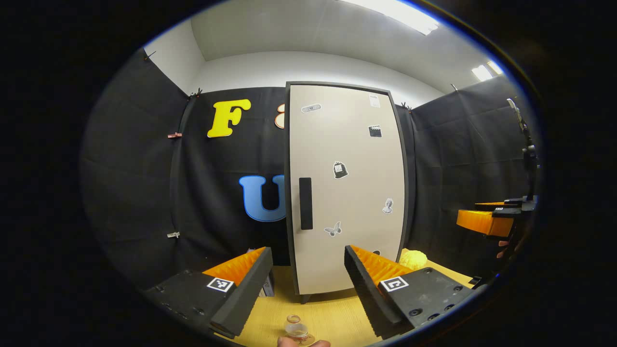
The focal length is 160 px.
### Report the depth value at pixel (x=315, y=131). Report lengths in mm. Roughly is fine. Number only.
430

### From where the camera is, is pixel (x=324, y=126) the more distant one compared to pixel (x=280, y=199)? Reply YES or NO.
NO

### Of pixel (x=206, y=75) and pixel (x=368, y=186), which lies nearer to the camera?
pixel (x=368, y=186)

### distance camera pixel (x=342, y=269)
Report lengths in mm. Roughly is fine. Number only.
408

### What's the range from the camera to pixel (x=336, y=269) (mm)? Roughly is fine. Number only.
407

